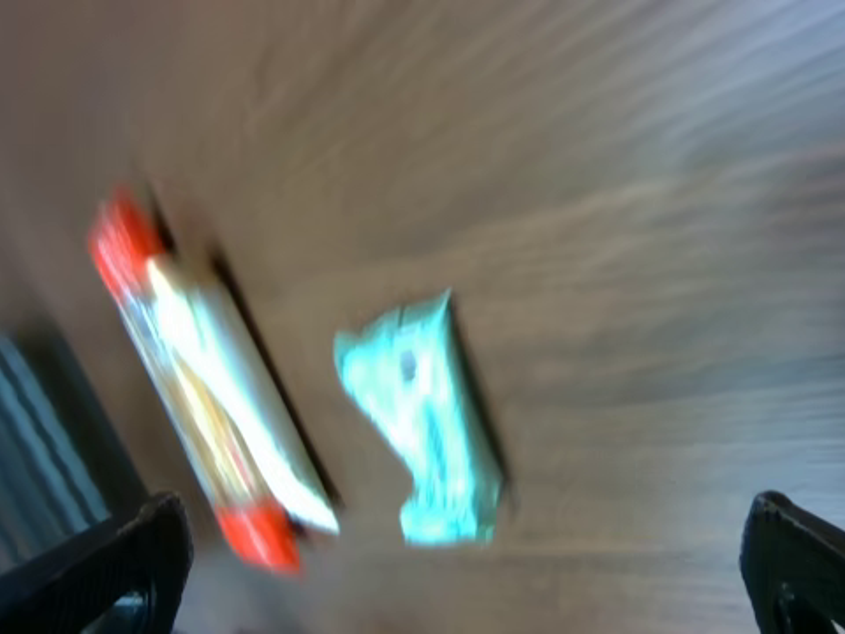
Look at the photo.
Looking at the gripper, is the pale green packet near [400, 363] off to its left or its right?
Left.
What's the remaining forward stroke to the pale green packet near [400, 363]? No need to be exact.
18 cm.
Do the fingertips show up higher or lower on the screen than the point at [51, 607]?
Higher.
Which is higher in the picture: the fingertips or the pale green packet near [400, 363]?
The pale green packet near [400, 363].
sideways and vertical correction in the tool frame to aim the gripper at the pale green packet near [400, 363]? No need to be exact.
Left: 3 cm, then down: 7 cm.
